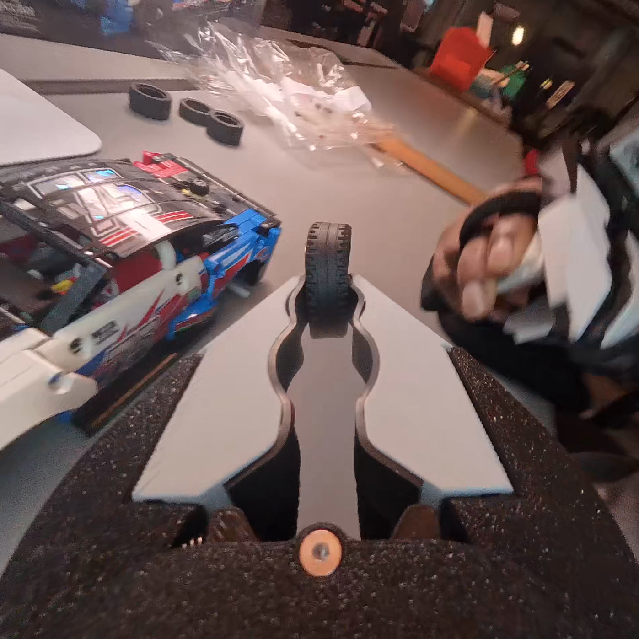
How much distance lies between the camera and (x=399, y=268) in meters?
0.411

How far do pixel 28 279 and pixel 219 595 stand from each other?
17.2 centimetres

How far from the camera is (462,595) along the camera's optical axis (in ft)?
0.154

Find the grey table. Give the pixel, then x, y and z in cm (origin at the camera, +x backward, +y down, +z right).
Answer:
[351,181], at (-53.0, -20.0, 5.0)

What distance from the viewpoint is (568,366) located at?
0.369m

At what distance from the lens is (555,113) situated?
4.397 metres

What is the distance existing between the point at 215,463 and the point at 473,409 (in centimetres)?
5.3

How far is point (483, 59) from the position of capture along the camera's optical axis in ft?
7.612

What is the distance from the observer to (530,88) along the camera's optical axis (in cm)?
425.5

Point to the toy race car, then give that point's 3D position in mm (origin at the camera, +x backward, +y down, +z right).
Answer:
(99,281), at (-166, -17, -95)

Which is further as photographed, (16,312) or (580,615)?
(16,312)

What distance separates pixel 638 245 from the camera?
178 millimetres

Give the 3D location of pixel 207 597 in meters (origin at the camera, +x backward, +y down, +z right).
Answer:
(-0.049, 0.036, -0.014)

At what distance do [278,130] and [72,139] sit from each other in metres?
0.291

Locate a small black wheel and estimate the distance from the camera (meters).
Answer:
(326, 262), 0.124 meters

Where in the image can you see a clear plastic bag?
[294, 100]

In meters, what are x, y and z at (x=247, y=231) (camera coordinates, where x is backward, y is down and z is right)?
(-0.264, -0.063, -0.049)

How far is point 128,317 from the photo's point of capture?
183mm

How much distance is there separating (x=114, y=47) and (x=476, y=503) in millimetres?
677
